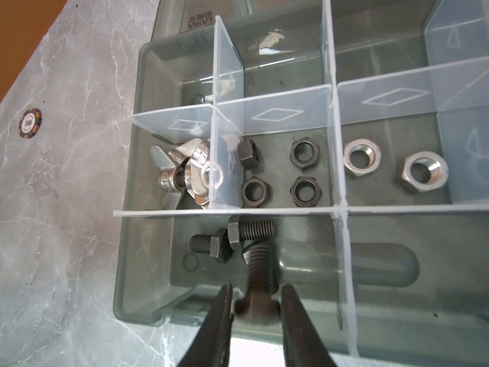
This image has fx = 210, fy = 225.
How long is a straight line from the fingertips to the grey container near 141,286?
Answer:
My estimate: 10.8 centimetres.
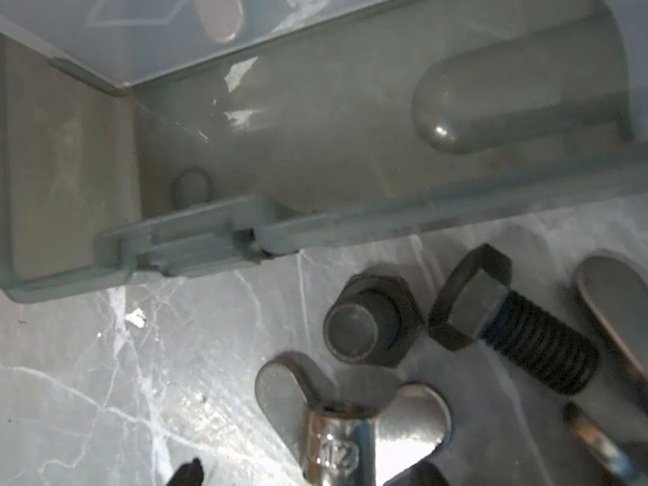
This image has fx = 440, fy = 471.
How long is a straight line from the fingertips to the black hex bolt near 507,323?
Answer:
My estimate: 5.6 centimetres.
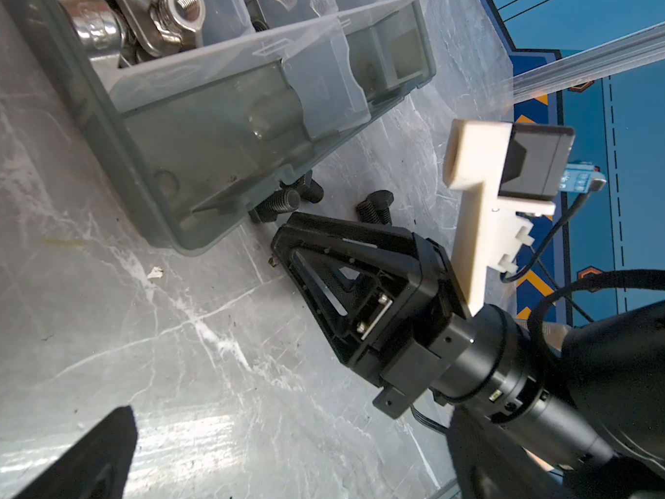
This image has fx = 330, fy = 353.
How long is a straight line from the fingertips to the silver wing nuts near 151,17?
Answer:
My estimate: 17.2 centimetres.
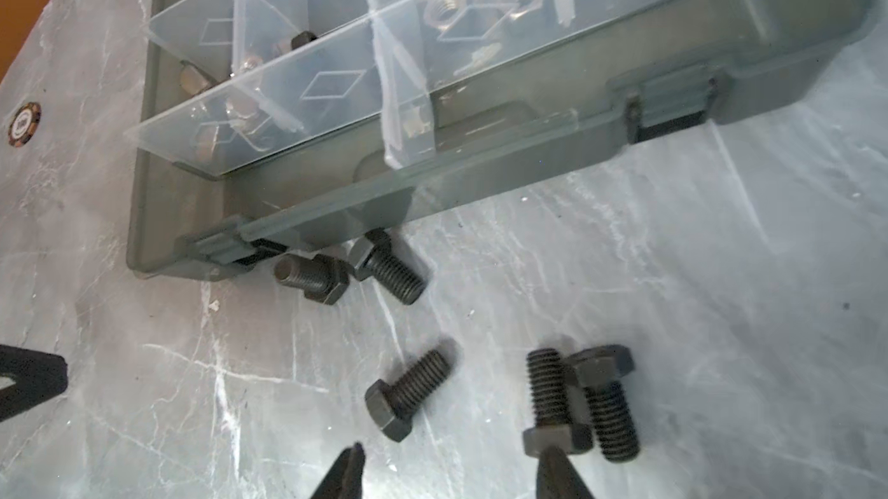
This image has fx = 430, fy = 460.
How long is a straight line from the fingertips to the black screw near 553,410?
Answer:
My estimate: 7.0 centimetres.
